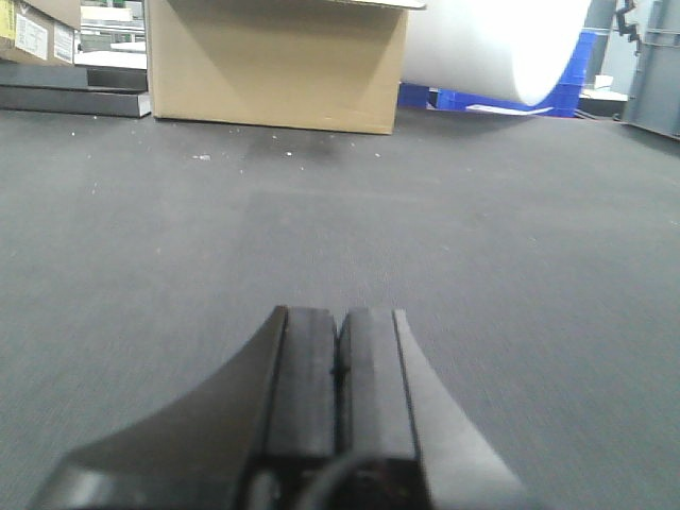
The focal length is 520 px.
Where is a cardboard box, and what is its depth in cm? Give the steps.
Pixel: (312, 64)
Edges: (150, 66), (401, 66)
Span in pixels = 401 - 150 = 251 px
Physical span ≈ 43.5 cm
Depth = focal length * physical span / span in pixels = 520 * 43.5 / 251 = 90.1 cm
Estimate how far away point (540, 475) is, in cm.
26.0
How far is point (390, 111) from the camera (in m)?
0.975
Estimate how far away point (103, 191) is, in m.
0.587
